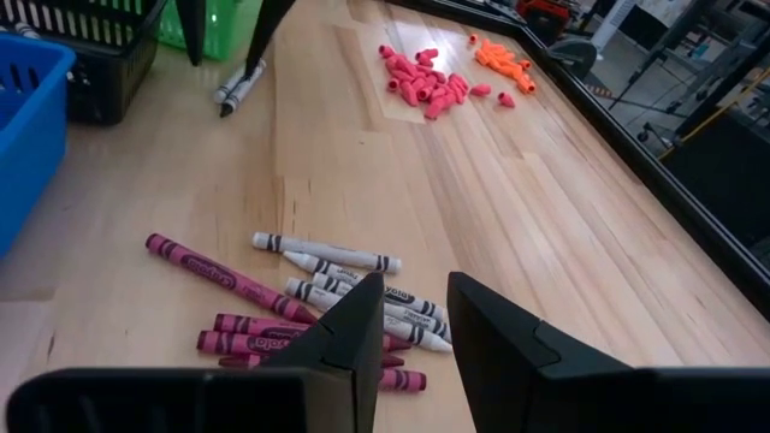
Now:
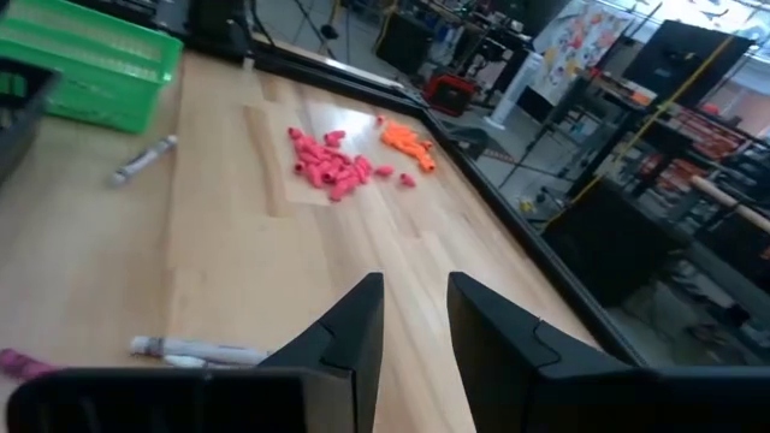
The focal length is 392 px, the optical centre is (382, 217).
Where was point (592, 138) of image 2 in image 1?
[716, 65]
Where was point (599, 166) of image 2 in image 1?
[724, 97]
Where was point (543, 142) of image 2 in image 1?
[650, 73]
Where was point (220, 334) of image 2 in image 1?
[331, 237]
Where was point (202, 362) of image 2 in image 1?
[317, 260]
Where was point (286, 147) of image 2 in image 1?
[379, 65]
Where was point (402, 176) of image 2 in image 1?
[500, 95]
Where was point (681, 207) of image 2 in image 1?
out of view
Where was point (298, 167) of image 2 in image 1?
[393, 85]
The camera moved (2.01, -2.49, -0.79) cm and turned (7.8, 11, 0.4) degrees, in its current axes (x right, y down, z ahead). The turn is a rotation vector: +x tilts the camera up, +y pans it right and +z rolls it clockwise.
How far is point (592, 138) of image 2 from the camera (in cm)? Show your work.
In image 1: (716, 65)
Lens distortion: small
Without the rotation = (716, 65) rotated by (-7.8, -11, -0.4) degrees = (593, 137)
Parallax in x = 593 - 592 = 1 px, too small to triangulate
Estimated depth ≈ 345.3 cm
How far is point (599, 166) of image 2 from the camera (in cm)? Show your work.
In image 1: (724, 97)
Lens distortion: small
Without the rotation = (724, 97) rotated by (-7.8, -11, -0.4) degrees = (601, 163)
Parallax in y = 163 - 166 = -3 px, too small to triangulate
Estimated depth ≈ 300.9 cm
